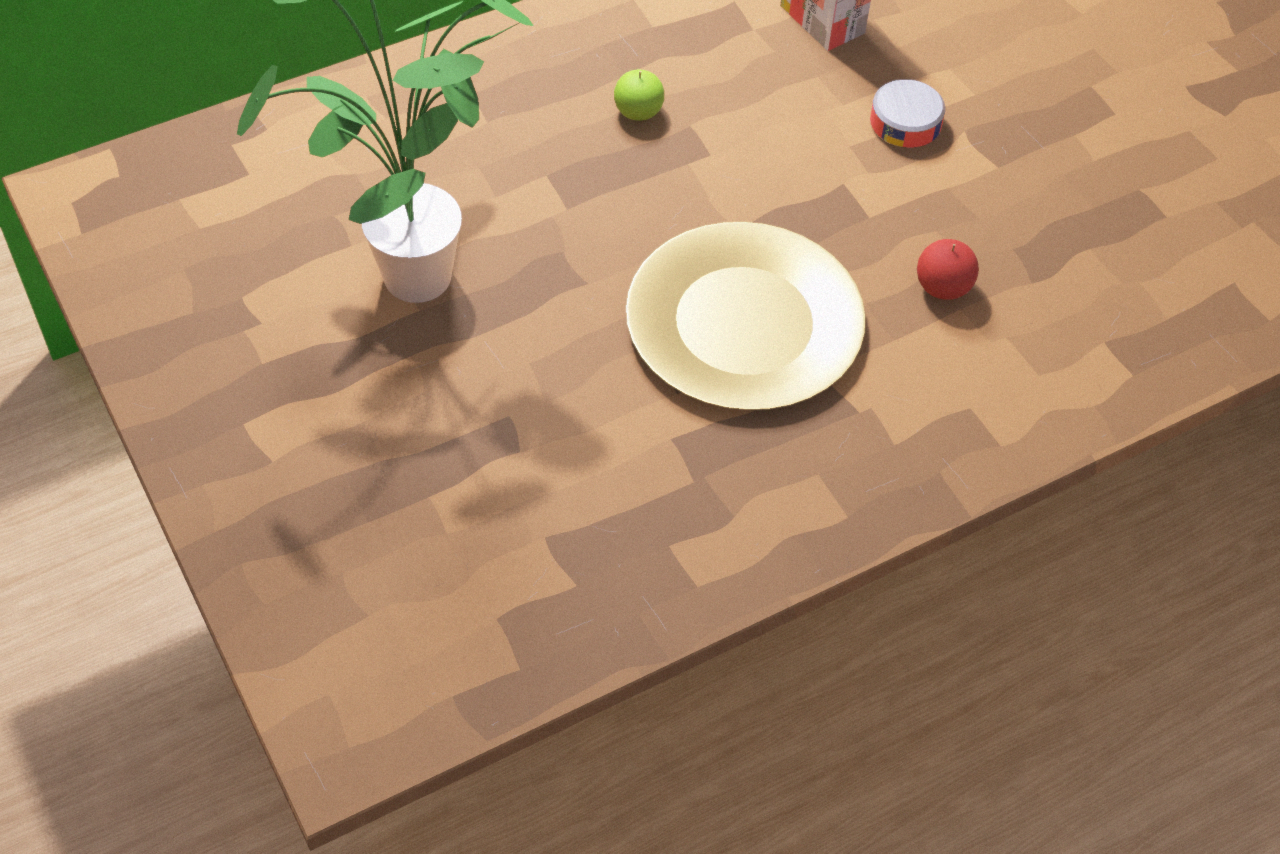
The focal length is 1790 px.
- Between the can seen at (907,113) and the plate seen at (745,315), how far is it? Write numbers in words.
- One foot
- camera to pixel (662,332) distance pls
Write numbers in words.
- Six feet
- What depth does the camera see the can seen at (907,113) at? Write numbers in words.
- Seven feet
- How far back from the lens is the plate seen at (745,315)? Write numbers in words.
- Six feet
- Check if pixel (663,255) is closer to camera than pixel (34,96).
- Yes
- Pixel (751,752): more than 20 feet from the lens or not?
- No
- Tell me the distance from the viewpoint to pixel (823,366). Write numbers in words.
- Six feet
